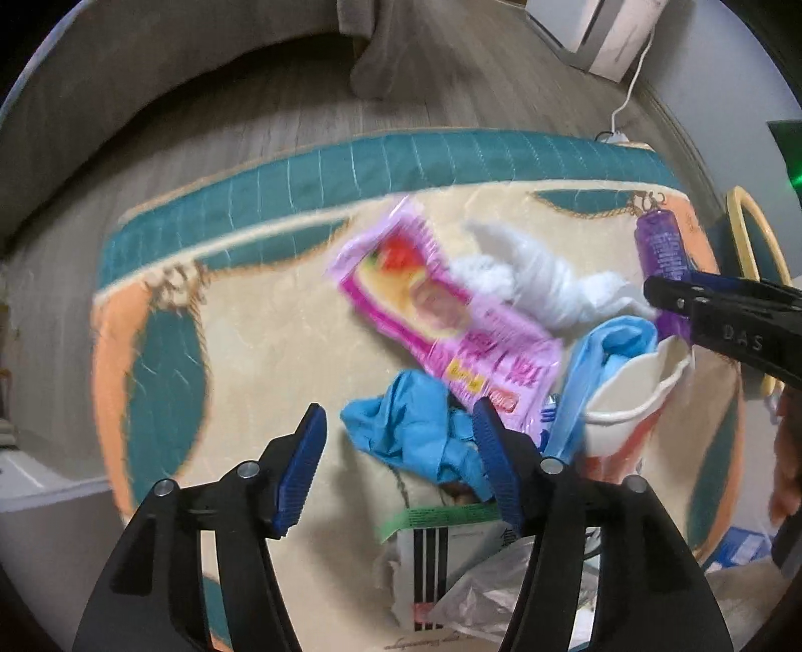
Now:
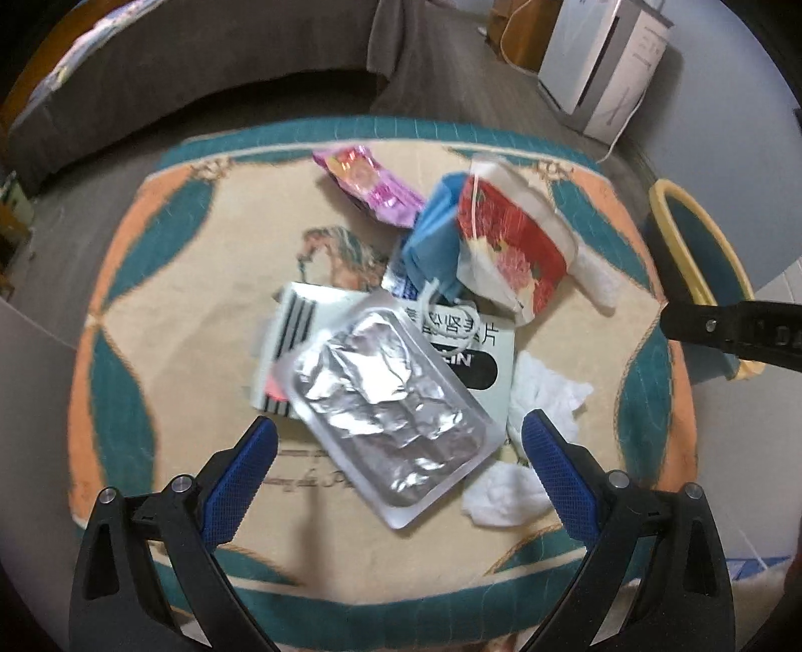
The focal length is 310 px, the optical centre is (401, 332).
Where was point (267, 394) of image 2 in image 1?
[414, 621]
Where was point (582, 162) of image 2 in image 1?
[666, 179]
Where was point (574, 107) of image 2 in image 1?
[578, 45]
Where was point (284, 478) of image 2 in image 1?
[430, 640]
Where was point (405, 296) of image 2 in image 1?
hidden
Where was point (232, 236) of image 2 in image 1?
[262, 418]
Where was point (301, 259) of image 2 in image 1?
hidden
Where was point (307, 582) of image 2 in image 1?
out of view
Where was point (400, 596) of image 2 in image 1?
out of view
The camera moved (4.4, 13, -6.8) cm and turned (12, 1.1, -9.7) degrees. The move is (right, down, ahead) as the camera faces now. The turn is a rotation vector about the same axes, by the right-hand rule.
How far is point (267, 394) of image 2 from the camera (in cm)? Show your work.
Match in image 1: (414, 621)
Lens distortion: too large to triangulate
Estimated depth ≈ 13.8 cm
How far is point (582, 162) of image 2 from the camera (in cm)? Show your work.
Match in image 1: (666, 179)
Lens distortion: too large to triangulate
Estimated depth ≈ 26.1 cm
